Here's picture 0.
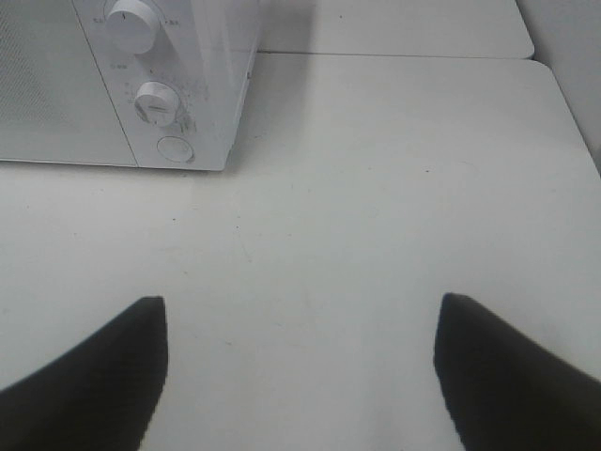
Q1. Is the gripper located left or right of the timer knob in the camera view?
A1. Right

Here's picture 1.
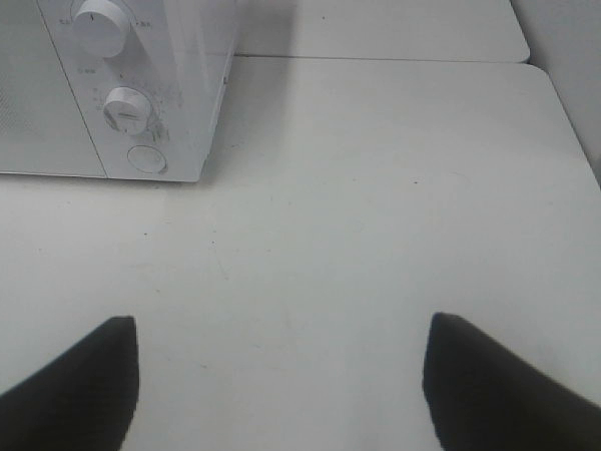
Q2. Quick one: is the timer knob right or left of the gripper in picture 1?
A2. Left

